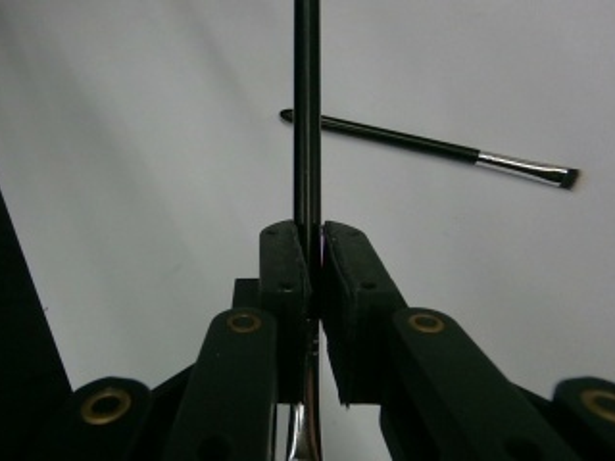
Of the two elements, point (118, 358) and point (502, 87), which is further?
point (502, 87)

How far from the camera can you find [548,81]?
8.90 inches

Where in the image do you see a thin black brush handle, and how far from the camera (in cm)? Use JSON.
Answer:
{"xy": [306, 116], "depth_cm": 9.1}

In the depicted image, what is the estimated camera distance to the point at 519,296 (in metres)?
0.200

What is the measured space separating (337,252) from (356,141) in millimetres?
142

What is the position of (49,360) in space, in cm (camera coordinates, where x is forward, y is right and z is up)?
(22.2, -14.5, -7.3)

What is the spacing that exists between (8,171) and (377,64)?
21.8cm

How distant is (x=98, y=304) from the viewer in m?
0.205

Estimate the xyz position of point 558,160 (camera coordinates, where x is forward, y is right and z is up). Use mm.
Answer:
(215, 123, 35)

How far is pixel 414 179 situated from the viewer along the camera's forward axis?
216 millimetres

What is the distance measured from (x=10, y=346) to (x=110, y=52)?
0.592 ft

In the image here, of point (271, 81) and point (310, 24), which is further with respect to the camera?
point (271, 81)

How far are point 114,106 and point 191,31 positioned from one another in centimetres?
6.4

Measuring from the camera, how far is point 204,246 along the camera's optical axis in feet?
0.691

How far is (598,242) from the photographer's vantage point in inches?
8.07

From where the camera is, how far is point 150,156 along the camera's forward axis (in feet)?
0.735

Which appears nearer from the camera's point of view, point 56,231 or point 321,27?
point 56,231

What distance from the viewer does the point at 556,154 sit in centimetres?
21.6
